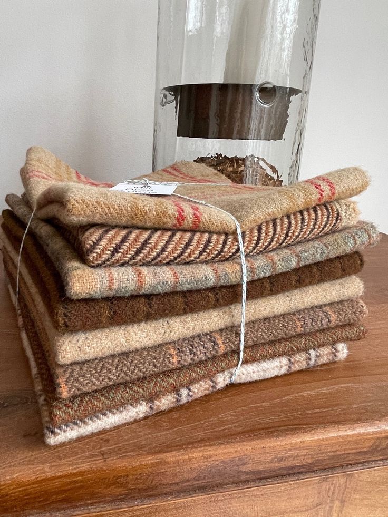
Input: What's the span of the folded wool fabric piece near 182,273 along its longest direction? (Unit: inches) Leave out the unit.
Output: 7
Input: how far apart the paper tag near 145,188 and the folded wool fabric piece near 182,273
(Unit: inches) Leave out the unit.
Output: 4
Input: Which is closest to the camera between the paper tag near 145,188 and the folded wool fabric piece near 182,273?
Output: folded wool fabric piece
